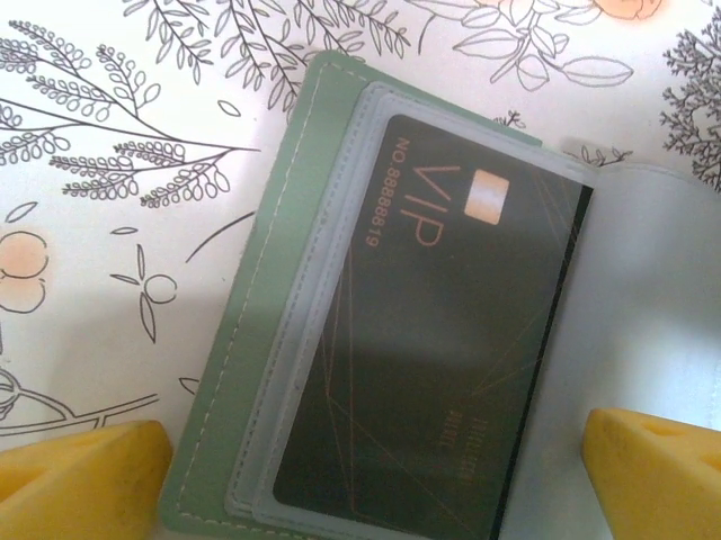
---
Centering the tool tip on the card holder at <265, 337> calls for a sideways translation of 0.022 m left.
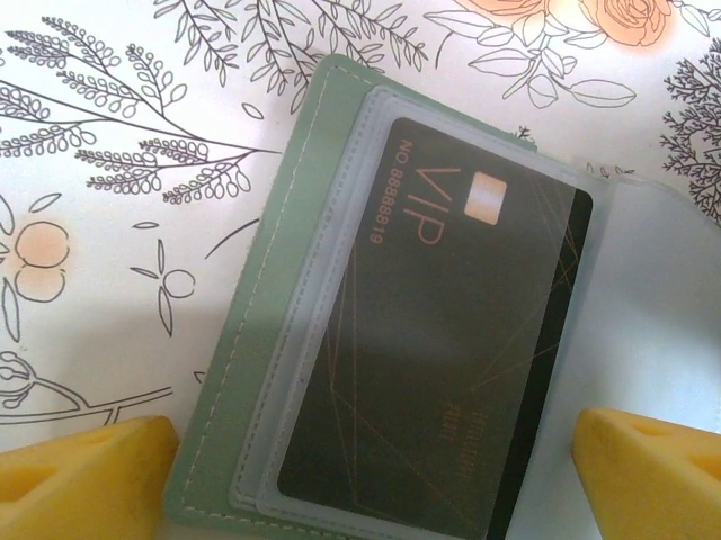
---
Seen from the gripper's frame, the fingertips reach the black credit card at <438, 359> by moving 0.015 m right, 0.012 m up and 0.009 m forward.
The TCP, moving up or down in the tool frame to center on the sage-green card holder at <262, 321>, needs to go 0.023 m up.
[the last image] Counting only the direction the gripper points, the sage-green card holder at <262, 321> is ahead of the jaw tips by 0.008 m.
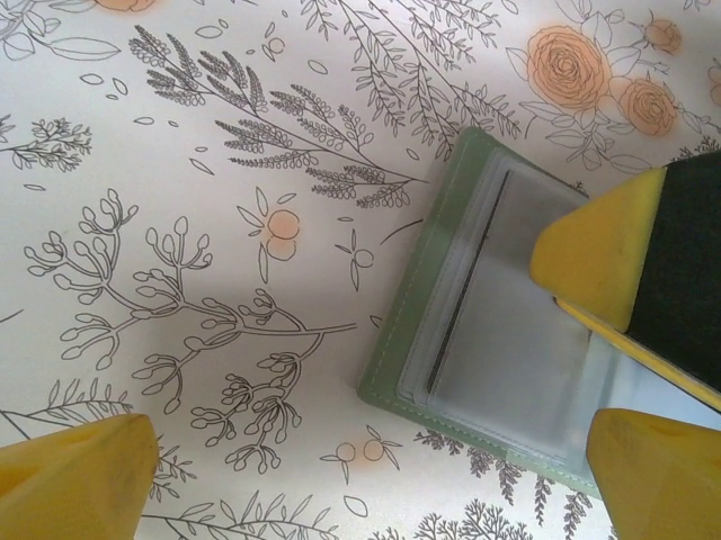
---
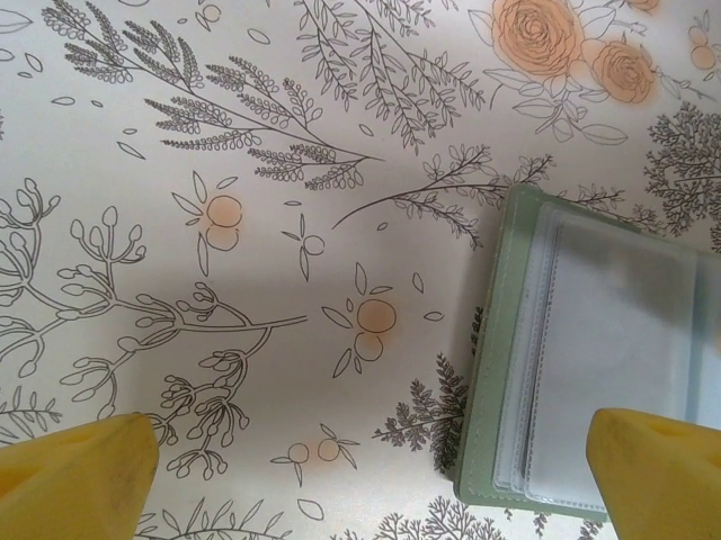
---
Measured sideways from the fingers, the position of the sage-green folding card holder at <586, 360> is 0.075 m right.
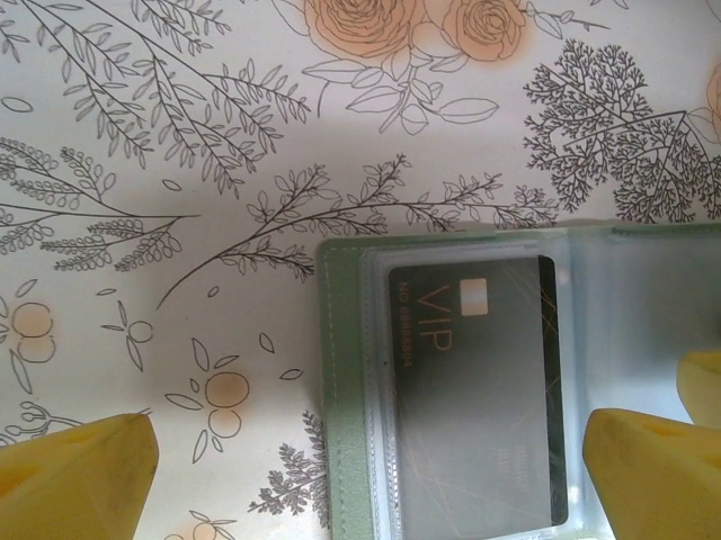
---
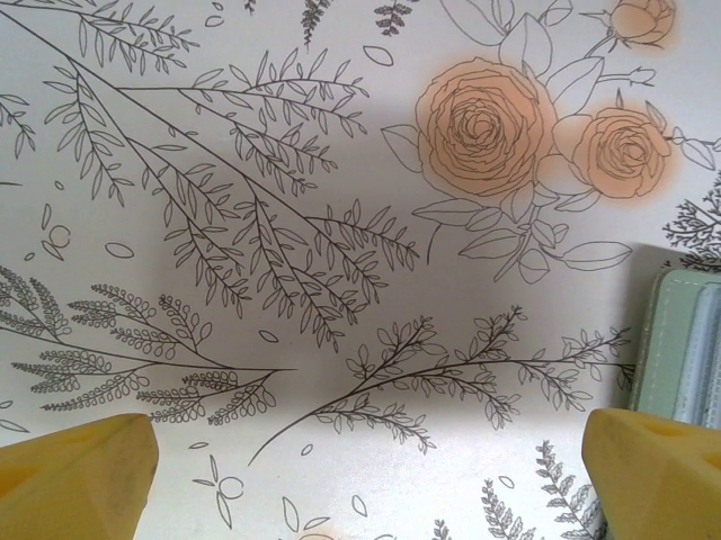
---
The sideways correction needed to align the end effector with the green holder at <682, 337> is 0.091 m right.
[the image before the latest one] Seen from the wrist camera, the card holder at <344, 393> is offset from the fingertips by 0.008 m left.
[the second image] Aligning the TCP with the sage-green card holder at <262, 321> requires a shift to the left.
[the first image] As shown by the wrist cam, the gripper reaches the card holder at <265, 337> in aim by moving up.
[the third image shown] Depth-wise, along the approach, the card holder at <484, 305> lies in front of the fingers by 0.066 m.
